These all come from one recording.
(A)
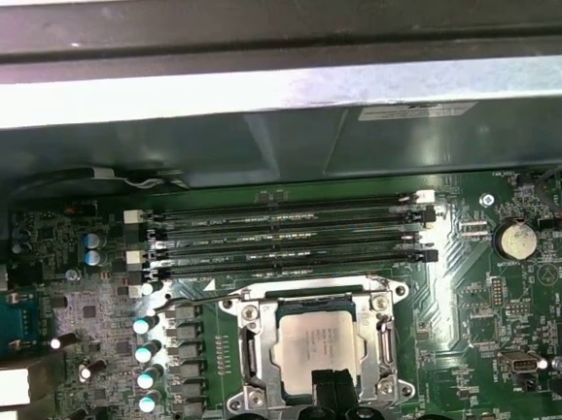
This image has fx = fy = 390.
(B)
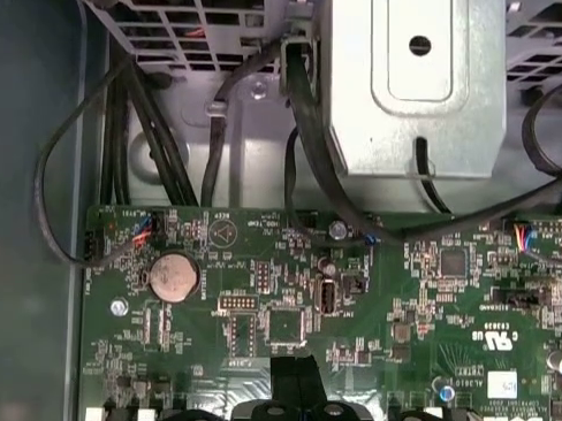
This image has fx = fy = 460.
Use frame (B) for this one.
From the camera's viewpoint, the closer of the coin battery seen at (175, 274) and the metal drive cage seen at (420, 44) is the metal drive cage.
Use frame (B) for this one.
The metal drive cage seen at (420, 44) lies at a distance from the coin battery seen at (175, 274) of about 5.1 in.
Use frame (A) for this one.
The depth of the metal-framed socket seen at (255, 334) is 8.1 in.
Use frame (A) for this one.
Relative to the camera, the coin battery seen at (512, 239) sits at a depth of 8.2 in.
